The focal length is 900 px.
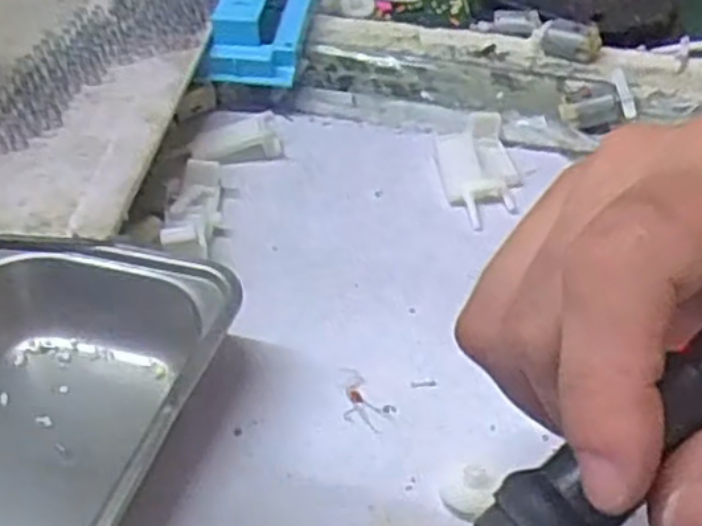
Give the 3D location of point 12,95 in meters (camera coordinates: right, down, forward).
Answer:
(-0.152, -0.075, 0.401)

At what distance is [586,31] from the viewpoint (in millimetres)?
482

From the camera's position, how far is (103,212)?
34.2 cm

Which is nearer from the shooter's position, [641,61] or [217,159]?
[217,159]

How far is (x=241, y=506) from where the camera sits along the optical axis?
298mm

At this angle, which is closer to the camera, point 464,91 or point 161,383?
point 161,383

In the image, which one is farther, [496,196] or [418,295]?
[496,196]

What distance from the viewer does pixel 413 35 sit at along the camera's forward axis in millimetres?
503

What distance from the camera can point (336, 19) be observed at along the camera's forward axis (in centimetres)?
52.4

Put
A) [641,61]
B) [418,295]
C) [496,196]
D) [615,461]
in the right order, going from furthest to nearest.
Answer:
[641,61] → [496,196] → [418,295] → [615,461]

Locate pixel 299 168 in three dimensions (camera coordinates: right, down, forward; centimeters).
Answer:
(-2.5, -4.6, 44.0)

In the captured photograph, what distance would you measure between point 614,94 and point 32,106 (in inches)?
10.96

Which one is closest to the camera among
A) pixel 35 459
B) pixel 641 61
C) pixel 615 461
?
pixel 615 461

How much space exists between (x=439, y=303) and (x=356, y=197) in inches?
3.05

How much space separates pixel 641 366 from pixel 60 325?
0.812 ft

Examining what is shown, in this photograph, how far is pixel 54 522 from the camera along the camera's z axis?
29.0 cm

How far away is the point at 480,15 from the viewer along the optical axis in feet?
1.79

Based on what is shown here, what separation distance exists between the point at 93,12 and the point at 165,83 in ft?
0.26

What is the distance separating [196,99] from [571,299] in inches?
13.37

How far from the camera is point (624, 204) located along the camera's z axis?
164 mm

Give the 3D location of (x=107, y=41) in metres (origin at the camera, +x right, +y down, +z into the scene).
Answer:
(-0.120, -0.109, 0.441)

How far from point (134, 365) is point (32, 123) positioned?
12.7 centimetres

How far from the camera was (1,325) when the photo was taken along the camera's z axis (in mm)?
336
